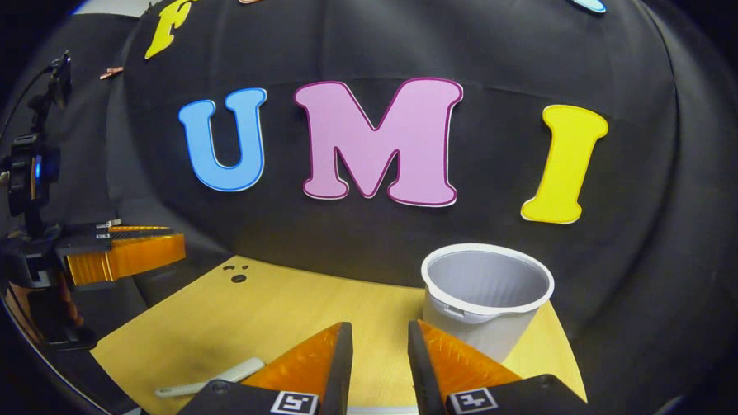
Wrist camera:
**Question:** Guess how far the bin at x=486, y=296 is from the lens. Use centimeters. Number only.
**Answer:** 49.5

**Question:** Does the desk at x=276, y=313 lie beyond 80 centimeters of the camera? (Y/N)
**Answer:** N

**Question:** From the slim white handle at x=234, y=373, how far is the bin at x=486, y=296 in centimeters? Number only.
**Answer:** 53.0

**Question:** Where along the depth axis is the slim white handle at x=234, y=373, counting from the camera in centimeters? Number only.
**Answer:** 33.3

**Question:** Work out how far the point at x=410, y=243 is from the camera's viewpoint. Use centimeters. Number only.
**Answer:** 64.1

**Question:** Find the distance between the desk at x=276, y=313 and the point at x=229, y=347. Use centimeters. Number only.
**Answer:** 17.4

**Question:** From where this photo was taken, how far away is the point at x=246, y=77 in centimeters? Number only.
**Answer:** 56.7

**Question:** Need depth of the point at x=229, y=347 from the camera. Use centimeters. Number only.
**Answer:** 44.6

